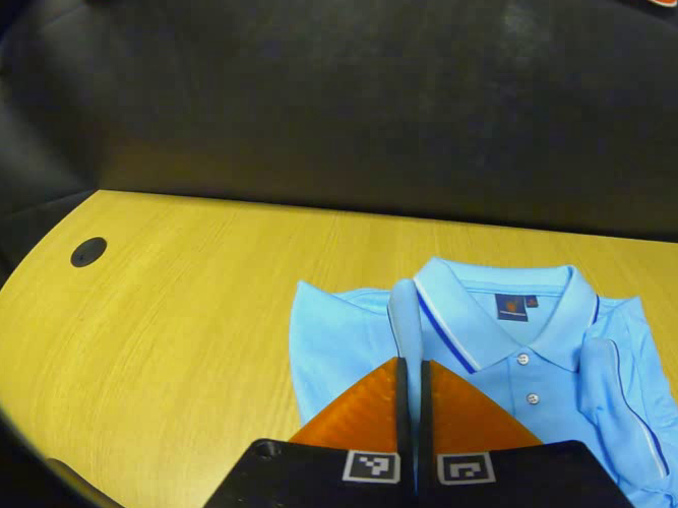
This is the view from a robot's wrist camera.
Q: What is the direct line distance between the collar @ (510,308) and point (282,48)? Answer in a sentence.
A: My estimate is 29.9 centimeters.
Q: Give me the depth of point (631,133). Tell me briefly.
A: Somewhere near 19.2 centimeters.
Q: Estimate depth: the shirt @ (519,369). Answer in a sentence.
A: The camera is 17.5 centimeters from the shirt @ (519,369).
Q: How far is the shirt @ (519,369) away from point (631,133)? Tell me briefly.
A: 26.9 centimeters or so.
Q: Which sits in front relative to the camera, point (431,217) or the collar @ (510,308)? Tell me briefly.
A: The collar @ (510,308), it seems.
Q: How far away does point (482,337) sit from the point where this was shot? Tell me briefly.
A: About 19.8 centimeters.
